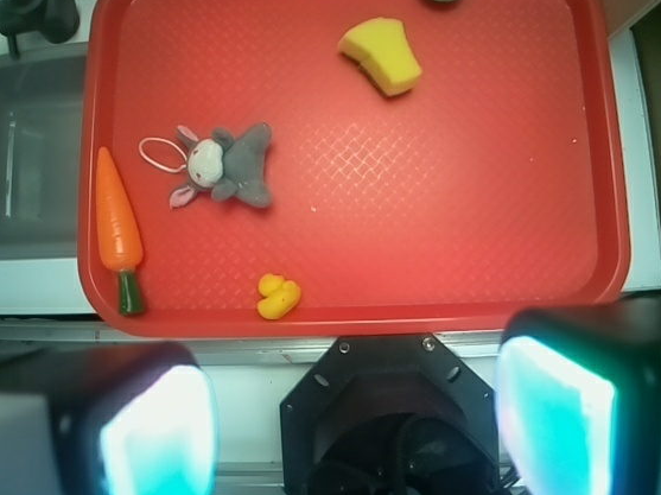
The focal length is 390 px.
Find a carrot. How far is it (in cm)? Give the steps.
Location: (115, 223)
Edge pixels: (108, 151), (129, 315)
Span in the image = √((129 - 108)² + (315 - 151)²) = 165 px
Real span ≈ 12.1 cm
Distance = focal length × real span / span in the image = 390 × 12.1 / 165 = 28.6 cm
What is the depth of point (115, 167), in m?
0.284
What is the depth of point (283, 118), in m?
0.296
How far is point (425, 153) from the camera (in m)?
0.297
